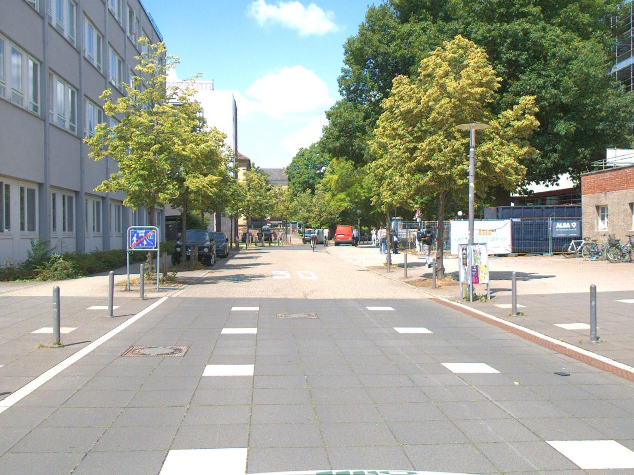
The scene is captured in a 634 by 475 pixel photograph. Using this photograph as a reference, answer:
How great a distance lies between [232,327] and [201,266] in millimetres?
16940

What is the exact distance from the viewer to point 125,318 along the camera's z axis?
448 inches

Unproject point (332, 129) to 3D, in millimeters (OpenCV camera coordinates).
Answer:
(1116, -7597, 46931)

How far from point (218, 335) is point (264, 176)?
165 feet

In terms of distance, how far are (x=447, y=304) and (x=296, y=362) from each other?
7.21m

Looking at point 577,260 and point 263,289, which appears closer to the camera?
point 263,289

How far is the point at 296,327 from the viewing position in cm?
1053

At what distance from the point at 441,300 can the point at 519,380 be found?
8438 mm

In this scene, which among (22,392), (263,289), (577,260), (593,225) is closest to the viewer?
(22,392)

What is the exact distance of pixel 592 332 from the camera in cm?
926

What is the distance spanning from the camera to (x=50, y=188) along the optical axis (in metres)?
24.2

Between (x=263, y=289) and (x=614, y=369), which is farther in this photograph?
(x=263, y=289)

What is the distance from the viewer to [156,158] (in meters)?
18.5

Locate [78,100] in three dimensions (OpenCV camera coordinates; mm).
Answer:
(-10532, -5774, 28462)

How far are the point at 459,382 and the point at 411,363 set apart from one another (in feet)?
3.50

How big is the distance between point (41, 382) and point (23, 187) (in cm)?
1777

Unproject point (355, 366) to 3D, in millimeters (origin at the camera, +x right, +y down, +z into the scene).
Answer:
(445, 1436, 7462)

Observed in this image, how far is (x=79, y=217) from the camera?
2852cm

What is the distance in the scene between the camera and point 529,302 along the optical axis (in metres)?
13.9

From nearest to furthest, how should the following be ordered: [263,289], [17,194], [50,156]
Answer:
[263,289] → [17,194] → [50,156]

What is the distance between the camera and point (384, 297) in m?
15.6

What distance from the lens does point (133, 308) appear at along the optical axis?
1283 cm

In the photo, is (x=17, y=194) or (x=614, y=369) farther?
(x=17, y=194)
